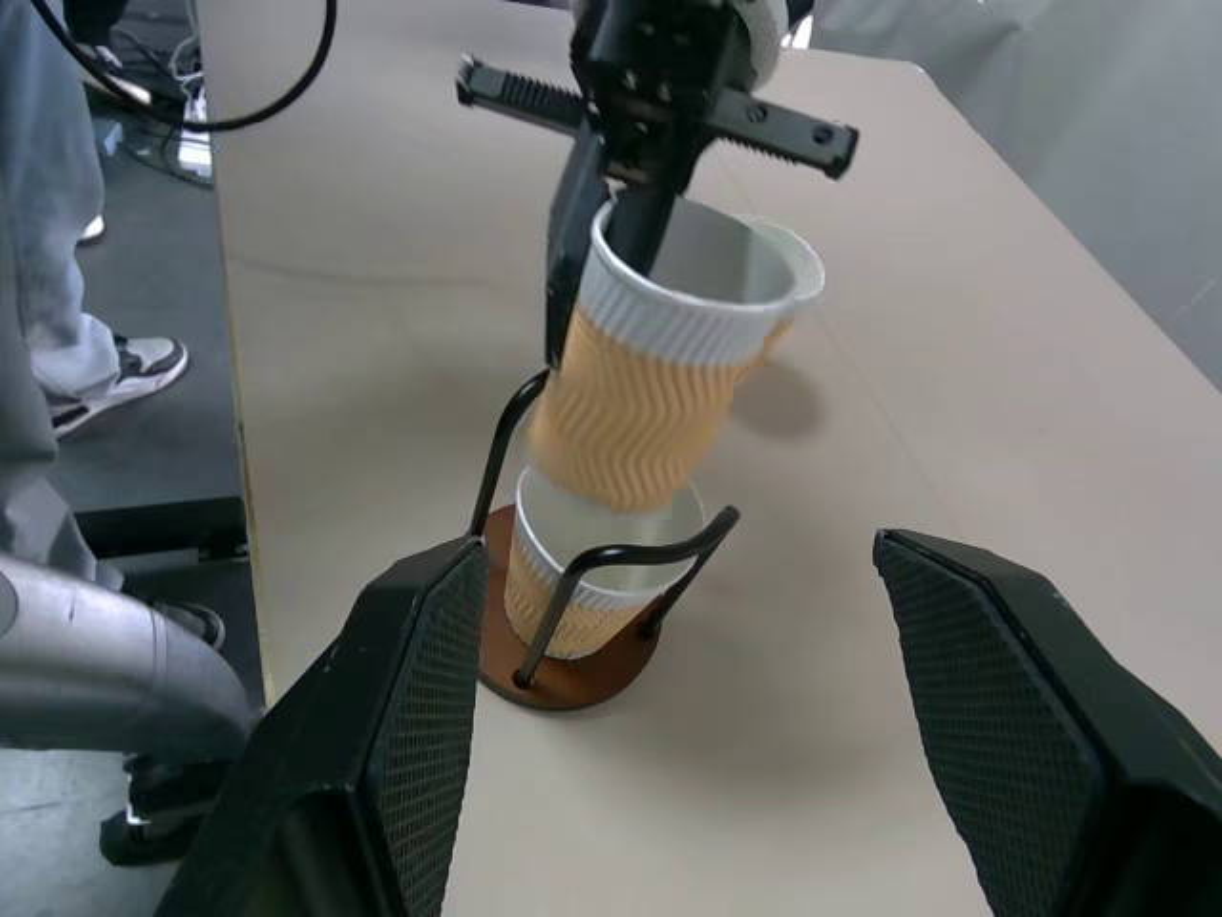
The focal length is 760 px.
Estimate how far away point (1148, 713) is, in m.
0.063
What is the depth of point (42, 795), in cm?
86.1
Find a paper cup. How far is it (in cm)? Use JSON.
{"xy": [659, 344], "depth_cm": 19.3}
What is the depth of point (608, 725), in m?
0.325
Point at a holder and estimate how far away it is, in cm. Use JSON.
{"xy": [541, 682], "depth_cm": 32.1}
